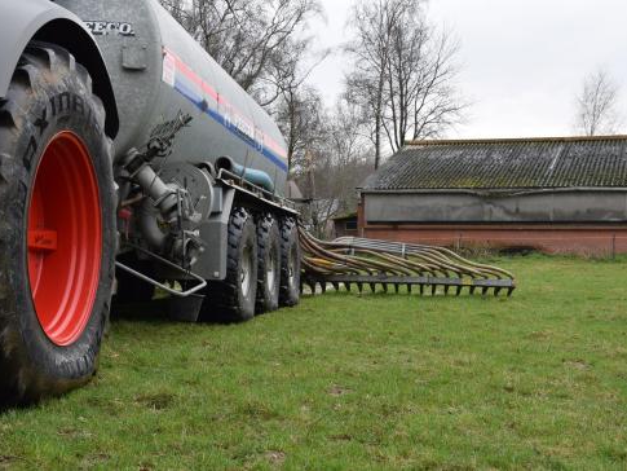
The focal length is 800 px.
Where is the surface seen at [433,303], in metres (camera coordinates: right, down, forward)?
(1.83, 1.03, 12.28)

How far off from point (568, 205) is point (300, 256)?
916 inches

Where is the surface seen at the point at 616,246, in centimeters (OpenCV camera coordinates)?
(1211, 44, 3256)

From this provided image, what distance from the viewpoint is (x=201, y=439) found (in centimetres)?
384

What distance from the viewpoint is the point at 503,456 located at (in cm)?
381

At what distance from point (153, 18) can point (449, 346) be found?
3.96m

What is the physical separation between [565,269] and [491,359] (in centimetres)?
1840

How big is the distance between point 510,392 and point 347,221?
1506 inches

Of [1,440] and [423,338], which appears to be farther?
[423,338]

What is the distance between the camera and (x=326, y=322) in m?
9.27

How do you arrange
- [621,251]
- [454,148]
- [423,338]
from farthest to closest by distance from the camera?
[454,148] → [621,251] → [423,338]

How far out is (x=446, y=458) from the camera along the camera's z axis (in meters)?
3.73

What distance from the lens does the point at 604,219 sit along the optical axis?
1294 inches

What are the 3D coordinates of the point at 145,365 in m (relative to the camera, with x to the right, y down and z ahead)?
(-1.23, 0.95, 5.83)

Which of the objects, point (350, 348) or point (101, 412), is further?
point (350, 348)

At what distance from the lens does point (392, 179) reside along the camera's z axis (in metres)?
36.9

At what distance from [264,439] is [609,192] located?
3167cm

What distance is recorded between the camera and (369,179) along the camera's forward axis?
3722 centimetres

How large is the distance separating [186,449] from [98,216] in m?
1.60

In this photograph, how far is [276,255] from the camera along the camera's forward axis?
1093 centimetres

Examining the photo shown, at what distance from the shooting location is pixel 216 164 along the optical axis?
28.5ft

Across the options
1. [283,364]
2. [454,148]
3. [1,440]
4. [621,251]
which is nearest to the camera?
[1,440]

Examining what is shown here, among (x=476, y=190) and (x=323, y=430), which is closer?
(x=323, y=430)
